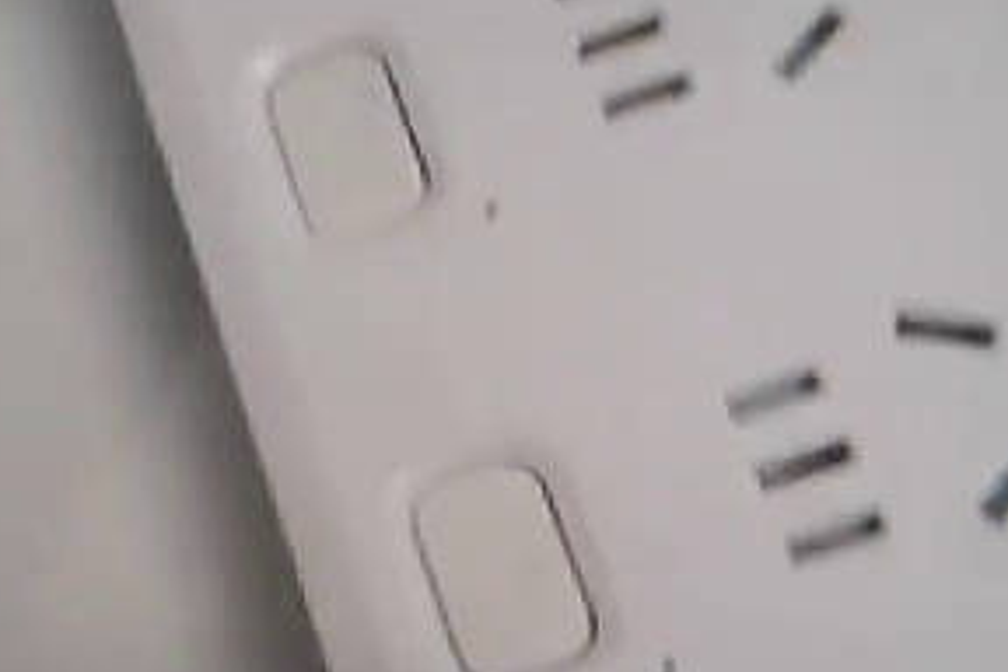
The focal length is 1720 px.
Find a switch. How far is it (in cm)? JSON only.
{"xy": [488, 533], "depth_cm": 13.9}
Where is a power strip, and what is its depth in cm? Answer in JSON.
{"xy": [729, 428], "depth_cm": 13.9}
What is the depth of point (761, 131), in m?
0.146
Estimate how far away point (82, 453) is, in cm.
17.4
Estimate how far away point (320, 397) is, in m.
0.145
